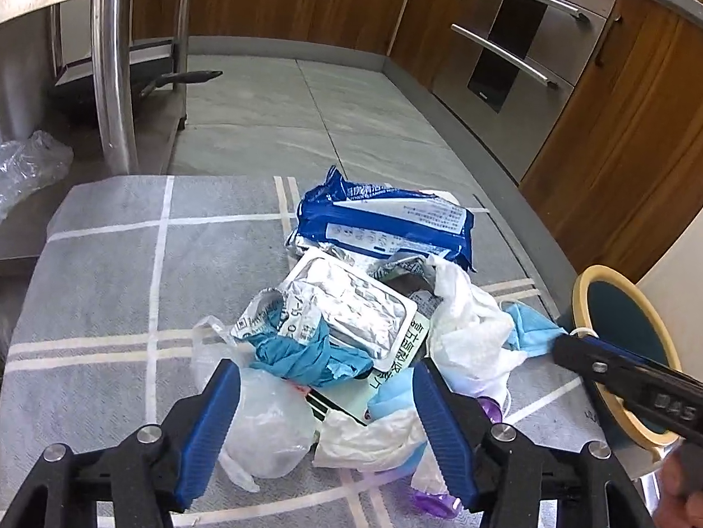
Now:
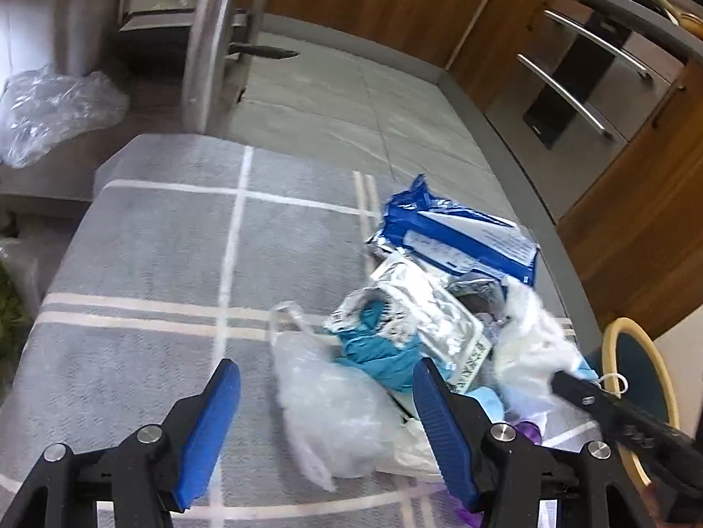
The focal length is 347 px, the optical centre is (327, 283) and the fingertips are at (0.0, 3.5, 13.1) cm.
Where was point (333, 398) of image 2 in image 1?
[245, 401]
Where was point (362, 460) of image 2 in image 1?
[285, 459]
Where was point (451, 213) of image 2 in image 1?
[371, 197]
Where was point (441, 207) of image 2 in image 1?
[360, 194]
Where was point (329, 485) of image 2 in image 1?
[254, 486]
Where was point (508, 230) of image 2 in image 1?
[433, 201]
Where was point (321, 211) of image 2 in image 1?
[241, 224]
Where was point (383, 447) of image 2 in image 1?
[298, 443]
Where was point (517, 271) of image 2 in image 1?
[448, 242]
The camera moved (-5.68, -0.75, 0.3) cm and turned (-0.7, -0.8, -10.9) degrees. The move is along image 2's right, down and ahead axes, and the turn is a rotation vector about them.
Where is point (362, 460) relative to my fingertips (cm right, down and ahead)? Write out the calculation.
Same point in image 1: (285, 459)
Lens distortion: too large to triangulate
Estimated depth ~ 15.8 cm
Right of the camera ~ 1.8 cm
Down from the camera ~ 8.9 cm
From the fingertips = (right, down, depth) - fingertips = (1.8, 8.9, 15.8) - (0.0, 3.5, 13.1) = (1.8, 5.4, 2.7) cm
Between the fingers? no
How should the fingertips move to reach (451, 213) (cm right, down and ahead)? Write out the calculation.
Same point in image 1: (371, 197)
Lens distortion: too large to triangulate
Estimated depth ~ 29.3 cm
Right of the camera ~ 11.1 cm
Down from the camera ~ -6.3 cm
From the fingertips = (right, down, depth) - fingertips = (11.1, -6.3, 29.3) - (0.0, 3.5, 13.1) = (11.1, -9.8, 16.2) cm
Between the fingers? no
